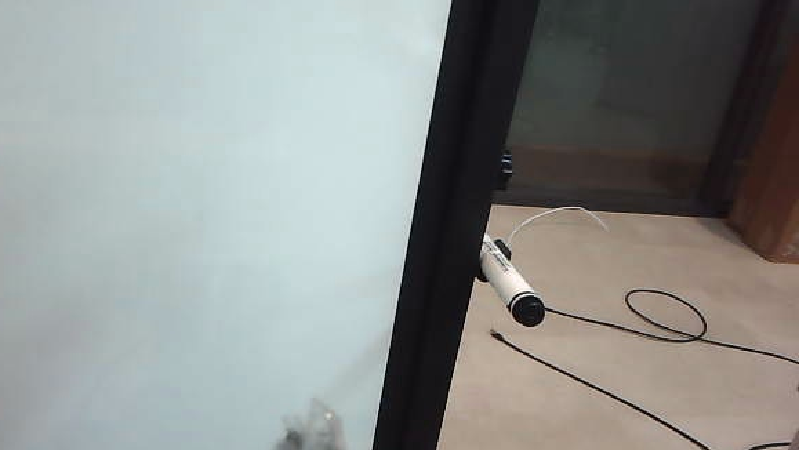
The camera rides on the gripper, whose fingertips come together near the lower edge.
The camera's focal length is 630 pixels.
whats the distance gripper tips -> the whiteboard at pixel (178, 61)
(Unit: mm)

The gap is 225 millimeters.

